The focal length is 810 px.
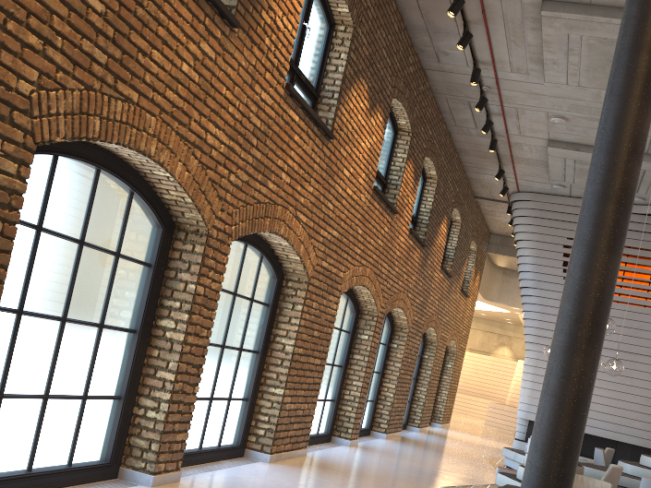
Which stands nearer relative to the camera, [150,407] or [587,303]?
[587,303]

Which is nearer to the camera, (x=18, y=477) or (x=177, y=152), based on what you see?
(x=18, y=477)

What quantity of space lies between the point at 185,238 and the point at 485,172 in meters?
12.4

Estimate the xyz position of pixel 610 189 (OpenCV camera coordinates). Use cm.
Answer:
(212, -40, 602)

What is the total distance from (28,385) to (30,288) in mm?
687

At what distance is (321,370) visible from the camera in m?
10.8

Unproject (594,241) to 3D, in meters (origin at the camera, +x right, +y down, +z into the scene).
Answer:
(1.99, -0.02, 5.99)

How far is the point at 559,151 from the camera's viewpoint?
15.2 m

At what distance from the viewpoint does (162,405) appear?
22.5 feet

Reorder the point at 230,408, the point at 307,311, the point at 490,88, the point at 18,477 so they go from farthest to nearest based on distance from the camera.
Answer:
the point at 490,88 > the point at 307,311 > the point at 230,408 > the point at 18,477

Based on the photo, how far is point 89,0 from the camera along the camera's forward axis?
511 cm

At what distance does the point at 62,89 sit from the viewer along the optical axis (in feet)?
16.5

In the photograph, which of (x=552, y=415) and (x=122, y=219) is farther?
(x=122, y=219)

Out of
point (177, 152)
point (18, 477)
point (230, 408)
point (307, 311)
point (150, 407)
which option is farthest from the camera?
point (307, 311)

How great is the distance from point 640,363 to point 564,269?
108 inches

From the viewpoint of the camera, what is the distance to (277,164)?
8248 mm

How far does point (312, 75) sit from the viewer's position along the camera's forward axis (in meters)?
9.53

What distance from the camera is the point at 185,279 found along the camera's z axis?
7026 mm

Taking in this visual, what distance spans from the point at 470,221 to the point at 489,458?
6.82m

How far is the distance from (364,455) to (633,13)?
7987 millimetres

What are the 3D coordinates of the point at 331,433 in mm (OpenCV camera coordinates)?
(99, 3089, 13085)

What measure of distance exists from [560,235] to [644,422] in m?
4.64

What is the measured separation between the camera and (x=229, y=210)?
24.1 ft
